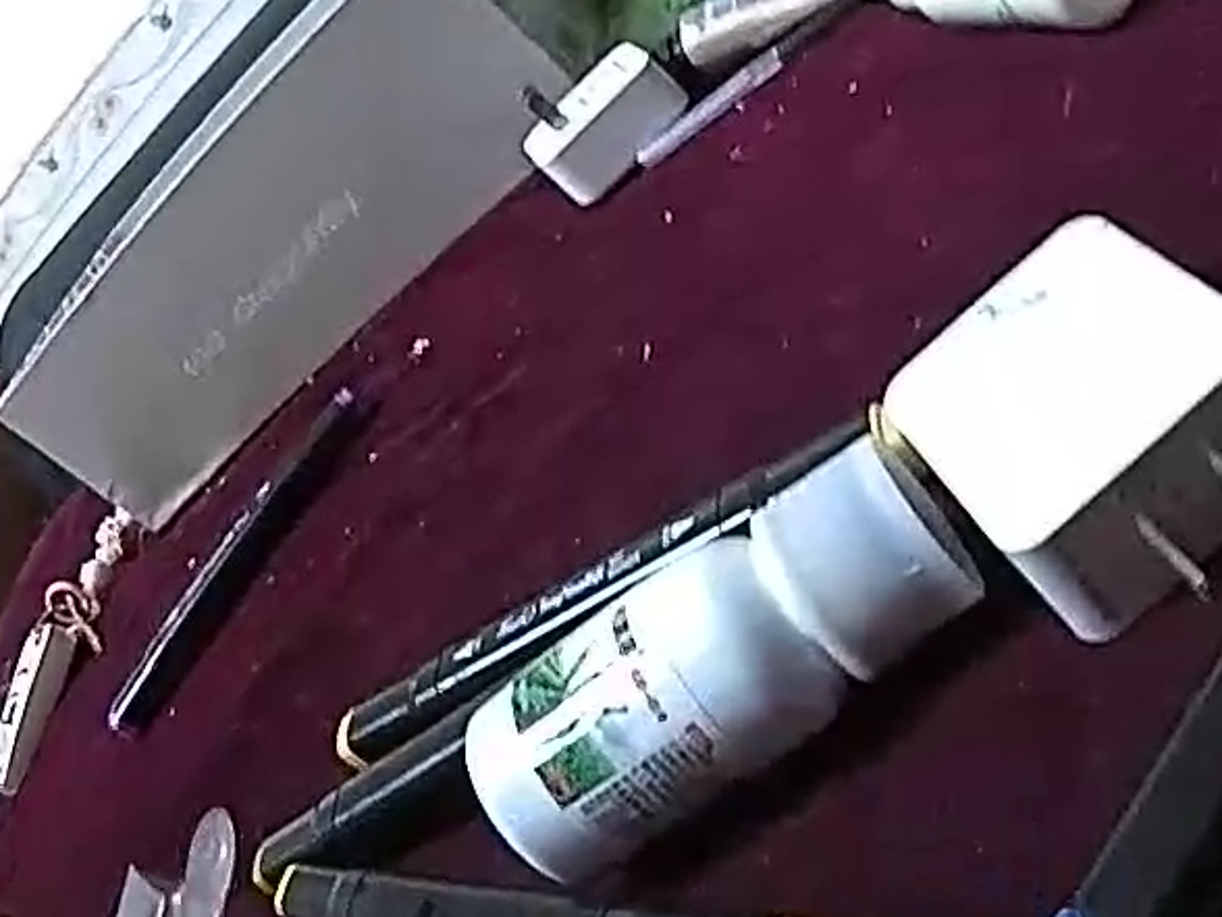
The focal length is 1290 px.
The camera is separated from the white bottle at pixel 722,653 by 0.181 meters.
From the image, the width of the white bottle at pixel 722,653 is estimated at 0.032 meters.
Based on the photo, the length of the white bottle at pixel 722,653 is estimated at 0.082 meters.
